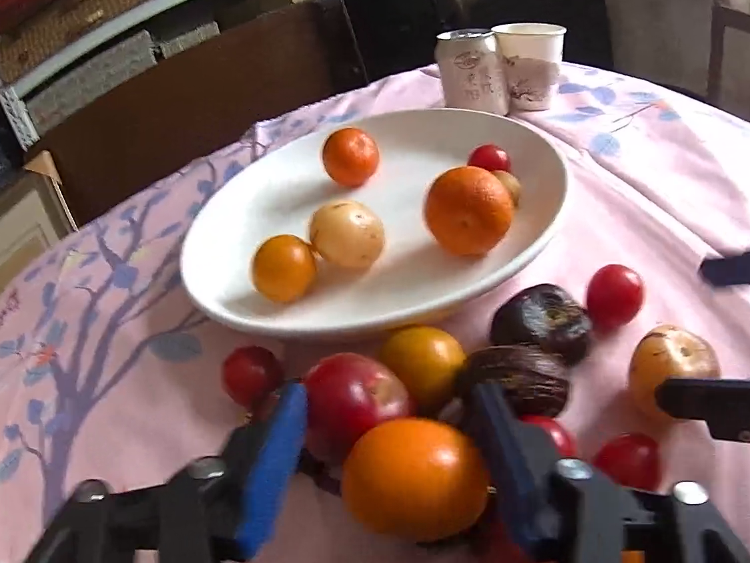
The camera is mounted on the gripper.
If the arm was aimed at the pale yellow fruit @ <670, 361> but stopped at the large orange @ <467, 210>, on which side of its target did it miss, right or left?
left
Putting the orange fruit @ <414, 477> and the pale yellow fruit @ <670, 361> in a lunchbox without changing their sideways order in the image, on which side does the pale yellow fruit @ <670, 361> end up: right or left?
right
